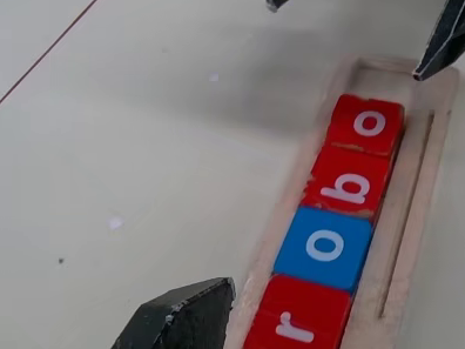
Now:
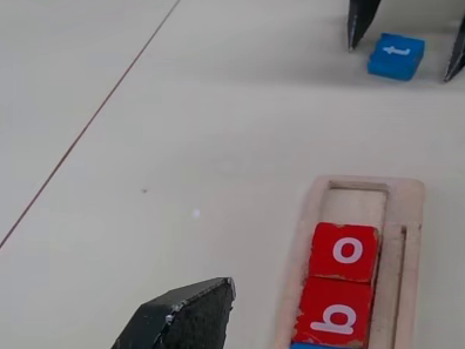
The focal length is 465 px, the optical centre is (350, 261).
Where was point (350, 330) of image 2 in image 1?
[362, 200]
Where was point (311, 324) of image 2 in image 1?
[322, 190]
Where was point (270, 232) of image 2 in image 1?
[290, 103]
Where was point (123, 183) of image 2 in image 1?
[143, 44]
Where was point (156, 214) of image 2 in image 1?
[174, 75]
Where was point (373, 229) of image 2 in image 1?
[400, 106]
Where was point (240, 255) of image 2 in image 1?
[256, 122]
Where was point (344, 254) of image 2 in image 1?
[365, 127]
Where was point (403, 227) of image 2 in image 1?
[431, 111]
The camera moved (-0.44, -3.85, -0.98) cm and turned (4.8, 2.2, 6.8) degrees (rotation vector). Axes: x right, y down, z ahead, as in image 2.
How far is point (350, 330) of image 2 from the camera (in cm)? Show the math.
In image 1: (362, 200)
Lens distortion: small
Corrected for the turn = (362, 200) rotated by (-4.8, -2.2, -6.8) degrees = (339, 239)
Disparity in y = 239 − 330 = -91 px
Pixels from centre = 239 − 261 = -22 px
Depth = (focal length × move down − pixels from centre × move ahead) / disparity = (465 × (-3.85) − (-22) × (-0.98)) / (-91) = (-1790.25 − 21.56) / (-91) = -1811.81 / (-91) = 19.9 cm
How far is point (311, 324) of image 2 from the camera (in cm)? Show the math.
In image 1: (322, 190)
Lens distortion: small
Corrected for the turn = (322, 190) rotated by (-4.8, -2.2, -6.8) degrees = (299, 234)
Disparity in y = 234 − 324 = -90 px
Pixels from centre = 234 − 261 = -27 px
Depth = (focal length × move down − pixels from centre × move ahead) / disparity = (465 × (-3.85) − (-27) × (-0.98)) / (-90) = (-1790.25 − 26.46) / (-90) = -1816.71 / (-90) = 20.2 cm
